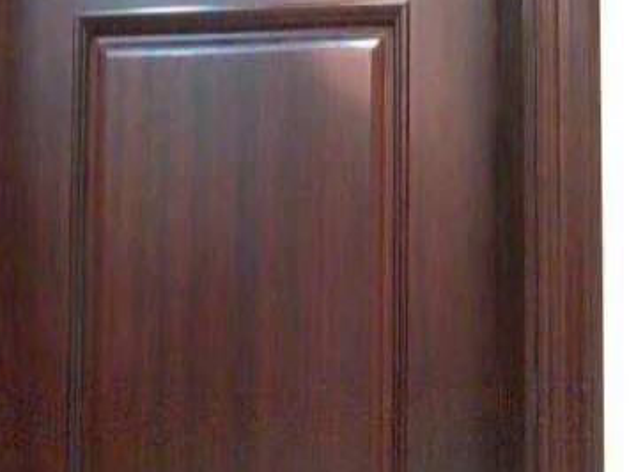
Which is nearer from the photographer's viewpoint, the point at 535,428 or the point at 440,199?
the point at 535,428

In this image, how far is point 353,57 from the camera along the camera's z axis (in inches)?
29.91

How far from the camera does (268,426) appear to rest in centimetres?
72.2

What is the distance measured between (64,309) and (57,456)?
14.6cm

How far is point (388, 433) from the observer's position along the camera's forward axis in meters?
0.712

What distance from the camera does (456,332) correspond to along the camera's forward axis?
0.718 meters

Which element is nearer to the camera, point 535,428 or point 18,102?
point 535,428

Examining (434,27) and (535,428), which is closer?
(535,428)

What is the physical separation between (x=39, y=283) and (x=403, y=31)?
532 mm

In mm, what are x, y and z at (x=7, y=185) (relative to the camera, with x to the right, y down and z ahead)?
(-409, -50, 758)

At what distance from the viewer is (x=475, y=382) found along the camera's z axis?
71.1 centimetres

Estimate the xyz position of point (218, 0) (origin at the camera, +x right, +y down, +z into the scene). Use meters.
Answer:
(-0.126, -0.229, 0.775)

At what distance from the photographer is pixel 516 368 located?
2.100ft

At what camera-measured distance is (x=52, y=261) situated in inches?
29.49

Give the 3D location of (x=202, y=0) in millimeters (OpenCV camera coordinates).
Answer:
(-148, -229, 776)

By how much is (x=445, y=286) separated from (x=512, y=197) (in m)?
0.113

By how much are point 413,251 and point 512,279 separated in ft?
0.406

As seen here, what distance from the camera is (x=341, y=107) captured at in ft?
2.475

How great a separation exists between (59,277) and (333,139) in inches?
15.15

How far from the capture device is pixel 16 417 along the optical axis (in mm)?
731

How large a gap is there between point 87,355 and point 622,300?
0.639 metres
